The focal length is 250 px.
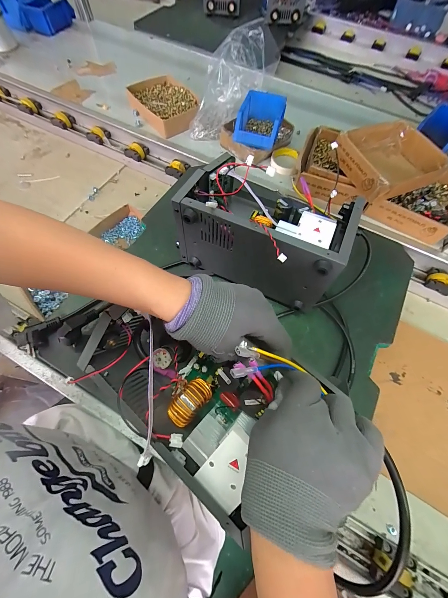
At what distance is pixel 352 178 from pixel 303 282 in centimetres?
34.3

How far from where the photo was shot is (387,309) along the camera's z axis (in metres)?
0.514

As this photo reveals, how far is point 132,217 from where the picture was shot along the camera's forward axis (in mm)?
677

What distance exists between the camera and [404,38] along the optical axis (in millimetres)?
1074

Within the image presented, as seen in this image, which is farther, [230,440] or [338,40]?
[338,40]

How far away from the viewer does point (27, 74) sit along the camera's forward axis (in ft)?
2.763

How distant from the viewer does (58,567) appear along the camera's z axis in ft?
0.567

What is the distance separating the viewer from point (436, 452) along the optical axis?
0.468 m

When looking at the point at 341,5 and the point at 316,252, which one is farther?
the point at 341,5

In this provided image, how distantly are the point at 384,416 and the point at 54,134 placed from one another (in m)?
1.206

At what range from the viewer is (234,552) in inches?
36.08

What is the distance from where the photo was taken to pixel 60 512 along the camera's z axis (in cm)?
20.6

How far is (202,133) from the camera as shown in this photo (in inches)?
28.32

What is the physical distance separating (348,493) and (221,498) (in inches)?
5.85

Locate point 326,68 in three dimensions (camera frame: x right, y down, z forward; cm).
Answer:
(43.5, -97.7, 104.6)

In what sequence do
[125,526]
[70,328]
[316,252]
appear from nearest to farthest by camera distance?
[125,526], [316,252], [70,328]

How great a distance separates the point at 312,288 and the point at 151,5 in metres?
1.725

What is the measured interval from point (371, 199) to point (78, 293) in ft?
1.941

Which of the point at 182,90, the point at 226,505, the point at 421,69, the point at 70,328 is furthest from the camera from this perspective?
the point at 421,69

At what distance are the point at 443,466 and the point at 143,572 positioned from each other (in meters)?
0.544

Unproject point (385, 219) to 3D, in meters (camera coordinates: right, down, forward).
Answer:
(0.388, -0.191, 0.591)

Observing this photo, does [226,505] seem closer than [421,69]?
Yes

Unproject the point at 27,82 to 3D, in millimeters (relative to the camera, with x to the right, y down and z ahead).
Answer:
(-650, -716, 815)
